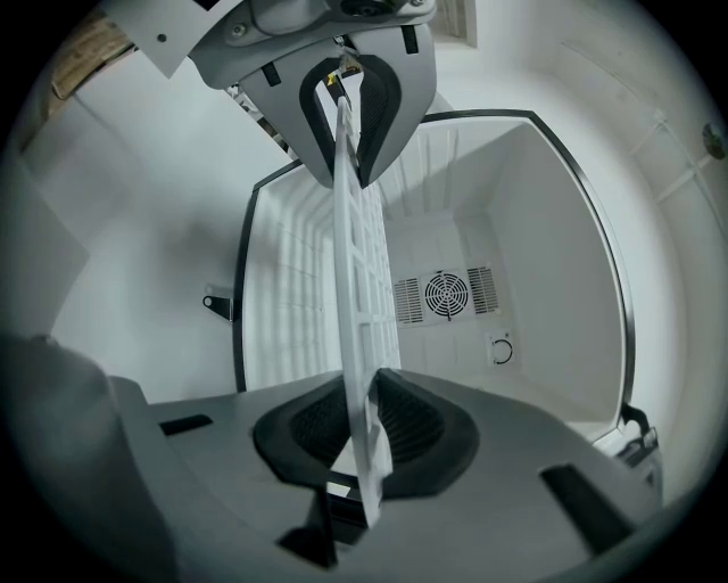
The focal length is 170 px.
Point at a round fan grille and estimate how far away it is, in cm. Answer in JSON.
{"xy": [446, 292], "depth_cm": 30.9}
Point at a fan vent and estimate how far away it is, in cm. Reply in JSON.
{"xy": [481, 276], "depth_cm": 29.2}
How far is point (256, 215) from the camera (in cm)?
21.3
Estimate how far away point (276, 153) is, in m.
0.321
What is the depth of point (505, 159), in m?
0.179
